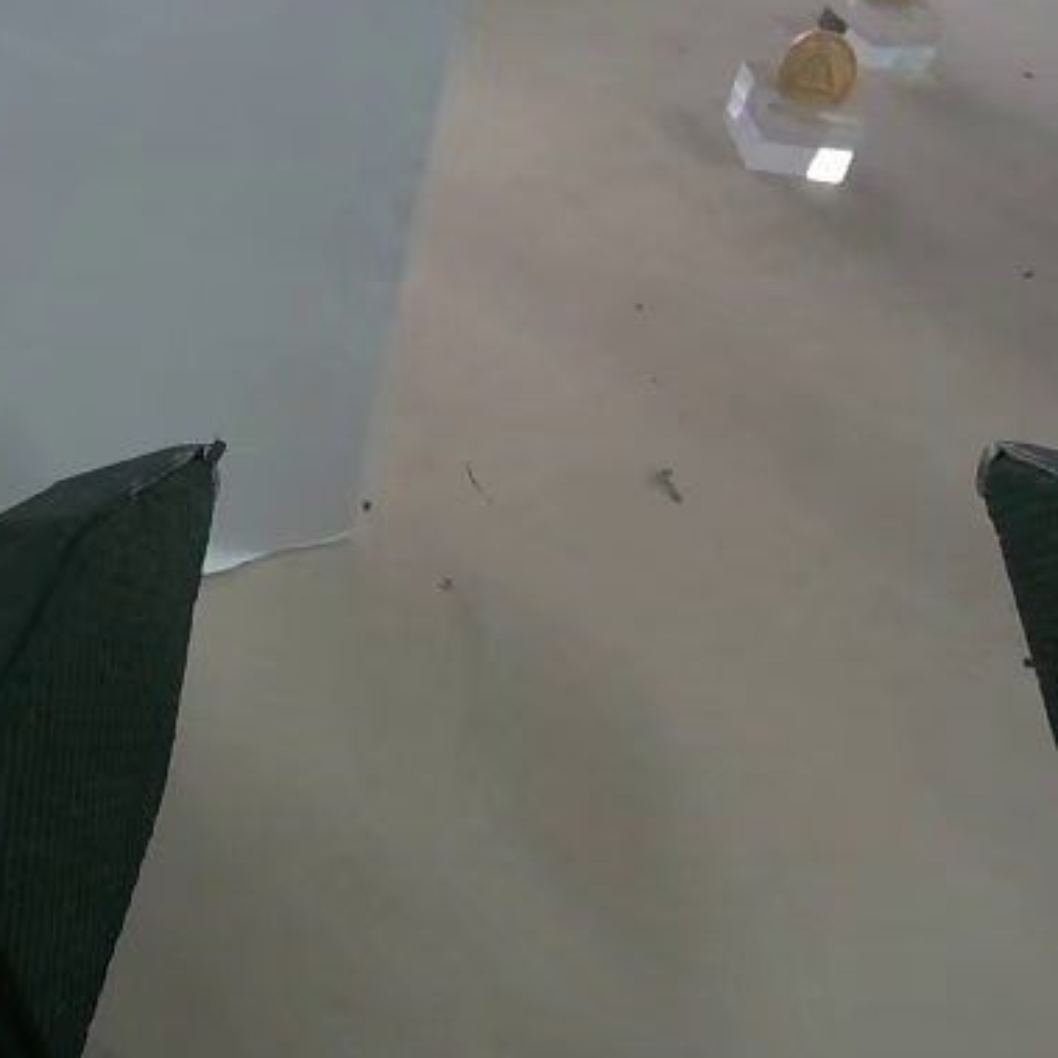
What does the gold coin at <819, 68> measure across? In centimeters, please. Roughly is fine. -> 2 cm
